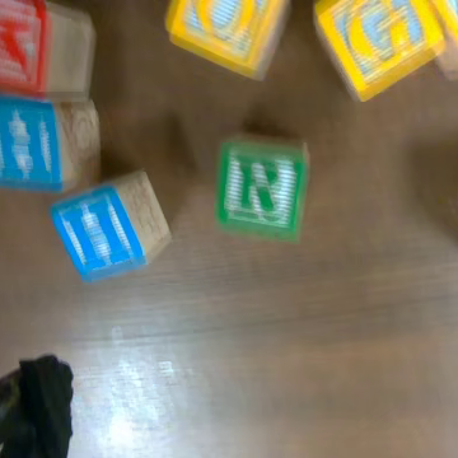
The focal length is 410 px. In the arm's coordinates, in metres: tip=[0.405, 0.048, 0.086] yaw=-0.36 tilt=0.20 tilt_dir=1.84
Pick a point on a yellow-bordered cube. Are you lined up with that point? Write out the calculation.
Yellow-bordered cube: pixel (381, 33)
Where the gripper would land: (298, 243)
Gap right in the image ≈ 0.026 m
Gap up in the image ≈ 0.081 m
Image right, in the arm's axes = (cos(yaw), sin(yaw)) = (cos(-0.36), sin(-0.36)) = (0.936, -0.352)
Image up, in the arm's axes = (-sin(yaw), cos(yaw)) = (0.352, 0.936)
Move = gap right * image right + gap up * image up = 0.026 * (0.936, -0.352) + 0.081 * (0.352, 0.936) = (0.053, 0.067) m
Target = tip + move = (0.405, 0.048) + (0.053, 0.067) = (0.458, 0.115) m
Length of the move = sqrt(0.053^2 + 0.067^2) = 0.085 m
Lined up (within 0.02 m)? 0.085 >= 0.02, so no
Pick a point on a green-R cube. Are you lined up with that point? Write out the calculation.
Green-R cube: pixel (265, 163)
Where the gripper would land: (298, 243)
Gap right in the image ≈ -0.011 m
Gap up in the image ≈ 0.040 m
Image right, in the arm's axes = (cos(yaw), sin(yaw)) = (cos(-0.36), sin(-0.36)) = (0.936, -0.352)
Image up, in the arm's axes = (-sin(yaw), cos(yaw)) = (0.352, 0.936)
Move = gap right * image right + gap up * image up = -0.011 * (0.936, -0.352) + 0.040 * (0.352, 0.936) = (0.004, 0.041) m
Target = tip + move = (0.405, 0.048) + (0.004, 0.041) = (0.409, 0.089) m
Length of the move = sqrt(0.004^2 + 0.041^2) = 0.041 m
Lined up (within 0.02 m)? 0.041 >= 0.02, so no
